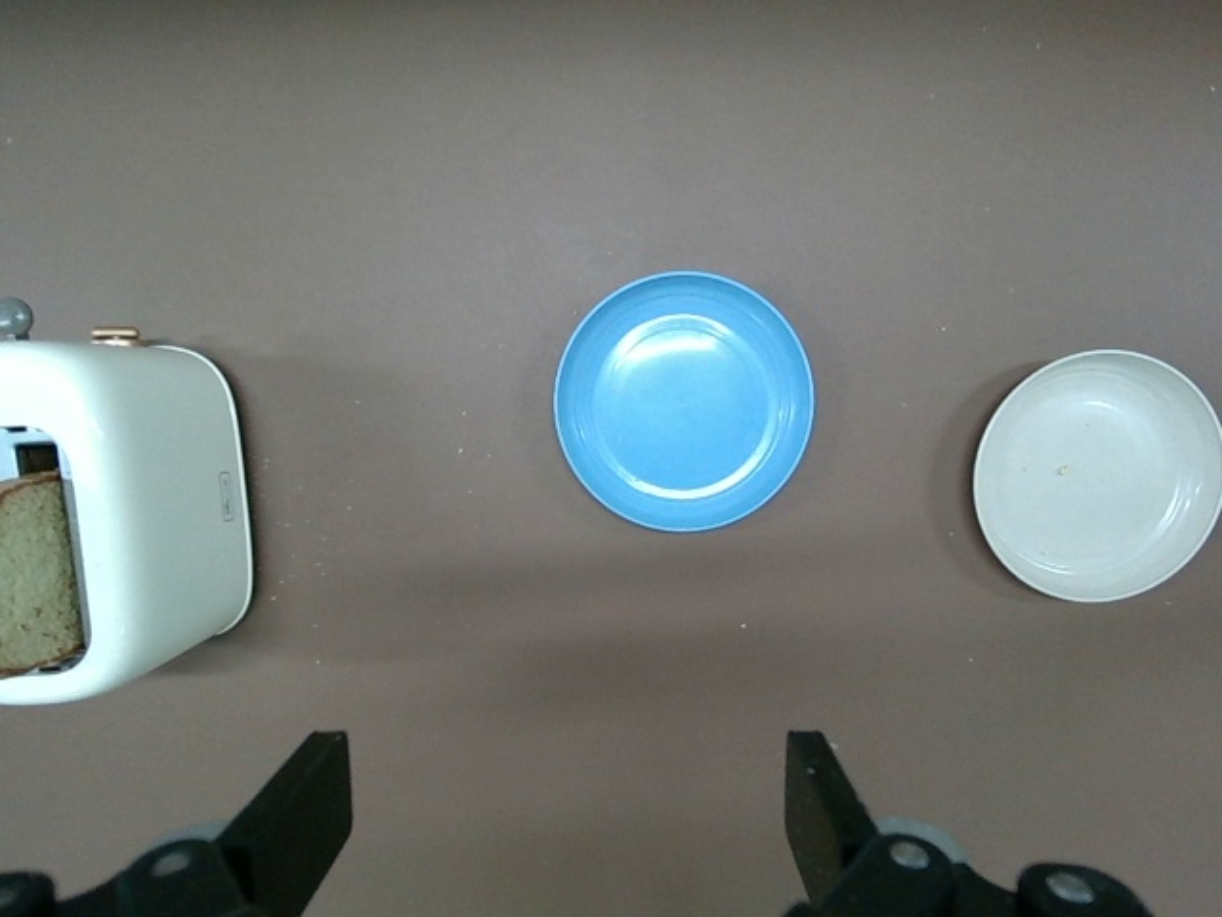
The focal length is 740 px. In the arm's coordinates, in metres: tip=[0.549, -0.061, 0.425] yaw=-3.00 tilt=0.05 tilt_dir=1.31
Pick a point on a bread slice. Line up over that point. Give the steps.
Bread slice: pixel (41, 600)
Going straight down, the gripper lands at: (614, 475)
Offset right in the picture ≈ -0.331 m
Offset up in the picture ≈ -0.044 m
Picture right, in the arm's axes = (cos(yaw), sin(yaw)) = (cos(-3.00), sin(-3.00)) = (-0.990, -0.141)
Picture up, in the arm's axes = (-sin(yaw), cos(yaw)) = (0.141, -0.990)
Move = offset right * picture right + offset up * picture up = -0.331 * (-0.990, -0.141) + (-0.044) * (0.141, -0.990) = (0.321, 0.090) m
Goal = tip + move = (0.549, -0.061) + (0.321, 0.090) = (0.870, 0.029) m
Distance to move = sqrt(0.321^2 + 0.090^2) = 0.333 m
Lined up already (within 0.02 m)? 0.333 >= 0.02, so no
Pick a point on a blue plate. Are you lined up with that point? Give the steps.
Blue plate: pixel (684, 386)
Going straight down, the gripper lands at: (614, 475)
Offset right in the picture ≈ 0.056 m
Offset up in the picture ≈ 0.069 m
Picture right, in the arm's axes = (cos(yaw), sin(yaw)) = (cos(-3.00), sin(-3.00)) = (-0.990, -0.141)
Picture up, in the arm's axes = (-sin(yaw), cos(yaw)) = (0.141, -0.990)
Move = offset right * picture right + offset up * picture up = 0.056 * (-0.990, -0.141) + 0.069 * (0.141, -0.990) = (-0.046, -0.076) m
Goal = tip + move = (0.549, -0.061) + (-0.046, -0.076) = (0.503, -0.137) m
Distance to move = sqrt((-0.046)^2 + (-0.076)^2) = 0.089 m
Lined up (within 0.02 m)? 0.089 >= 0.02, so no
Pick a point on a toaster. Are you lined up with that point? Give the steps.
Toaster: pixel (134, 419)
Going straight down, the gripper lands at: (614, 475)
Offset right in the picture ≈ -0.297 m
Offset up in the picture ≈ 0.058 m
Picture right, in the arm's axes = (cos(yaw), sin(yaw)) = (cos(-3.00), sin(-3.00)) = (-0.990, -0.141)
Picture up, in the arm's axes = (-sin(yaw), cos(yaw)) = (0.141, -0.990)
Move = offset right * picture right + offset up * picture up = -0.297 * (-0.990, -0.141) + 0.058 * (0.141, -0.990) = (0.302, -0.016) m
Goal = tip + move = (0.549, -0.061) + (0.302, -0.016) = (0.851, -0.077) m
Distance to move = sqrt(0.302^2 + (-0.016)^2) = 0.302 m
Lined up (within 0.02 m)? 0.302 >= 0.02, so no
